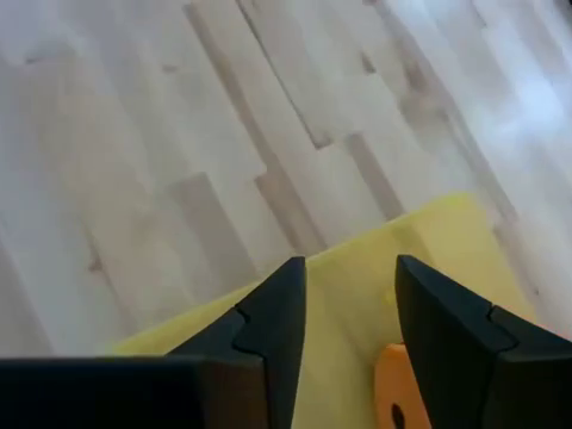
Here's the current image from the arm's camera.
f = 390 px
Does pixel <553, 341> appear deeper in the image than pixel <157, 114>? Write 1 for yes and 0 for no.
0
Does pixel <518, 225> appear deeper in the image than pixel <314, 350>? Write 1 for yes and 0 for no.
1
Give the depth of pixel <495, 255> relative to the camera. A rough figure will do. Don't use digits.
Thirty-two centimetres.
